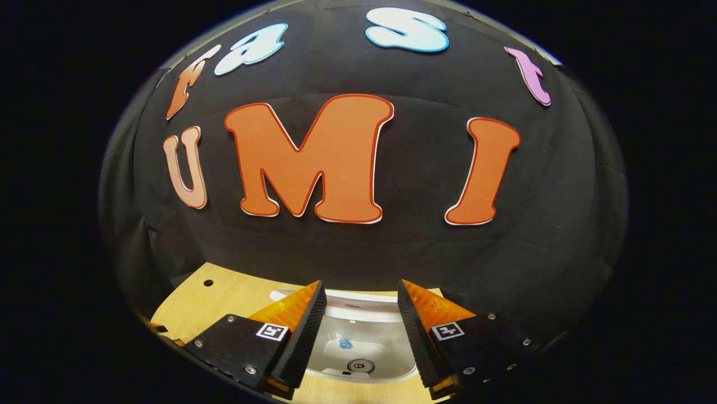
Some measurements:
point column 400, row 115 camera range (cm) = 27.2
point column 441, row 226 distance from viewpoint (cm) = 39.7
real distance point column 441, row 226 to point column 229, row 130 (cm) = 54.5
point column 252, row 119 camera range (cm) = 26.8
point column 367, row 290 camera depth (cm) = 56.1
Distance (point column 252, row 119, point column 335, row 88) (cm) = 17.6
